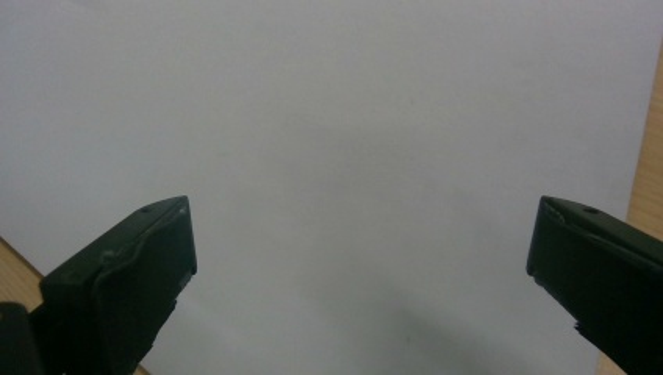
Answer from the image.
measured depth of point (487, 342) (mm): 131
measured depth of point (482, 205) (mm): 161
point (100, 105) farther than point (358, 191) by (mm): 36
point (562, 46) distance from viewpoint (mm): 217
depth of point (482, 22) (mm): 231
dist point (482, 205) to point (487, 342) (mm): 61
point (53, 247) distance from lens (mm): 155
